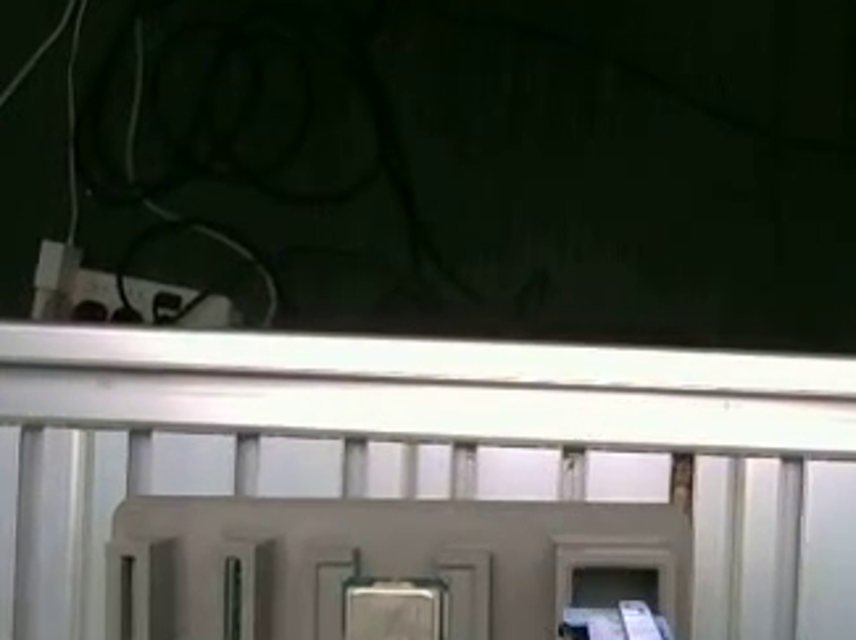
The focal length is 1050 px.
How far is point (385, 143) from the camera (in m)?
1.22
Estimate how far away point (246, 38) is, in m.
1.22
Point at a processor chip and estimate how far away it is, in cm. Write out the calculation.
Pixel: (393, 617)
Opposite edges: (346, 632), (443, 632)
Apparent size = 443 − 346 = 97 px
Actual size ≈ 3.4 cm
Depth = focal length × actual size ÷ apparent size = 1050 × 3.4 ÷ 97 = 36.8 cm
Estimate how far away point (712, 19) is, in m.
1.22
